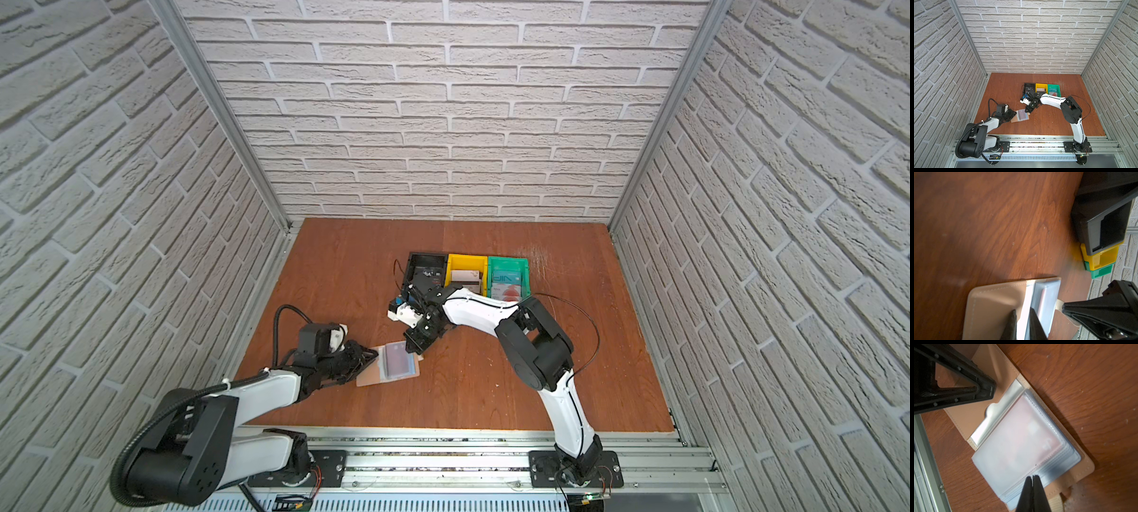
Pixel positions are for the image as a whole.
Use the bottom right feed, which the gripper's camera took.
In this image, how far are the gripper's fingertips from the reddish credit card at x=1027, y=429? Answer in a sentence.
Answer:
The gap between the jaw tips and the reddish credit card at x=1027, y=429 is about 42 mm.
